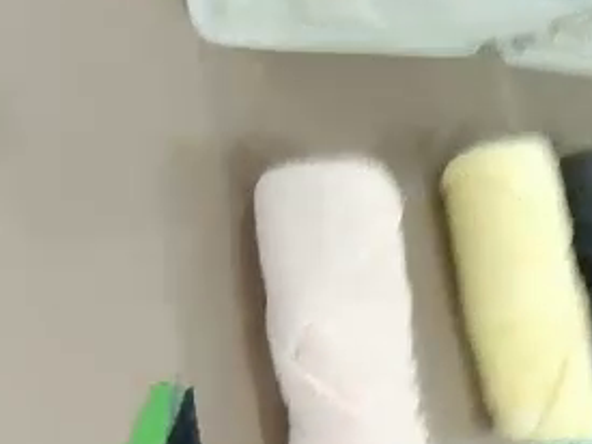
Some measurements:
<question>How long is the yellow towel at (526, 315) at its longest point?</question>
<answer>About 0.208m, I think.</answer>
<question>I'd like to know the width of the yellow towel at (526, 315).</question>
<answer>Best guess: 0.082m.</answer>
<question>How much distance separates the camera from the yellow towel at (526, 315)?</question>
<answer>Maybe 0.509m.</answer>
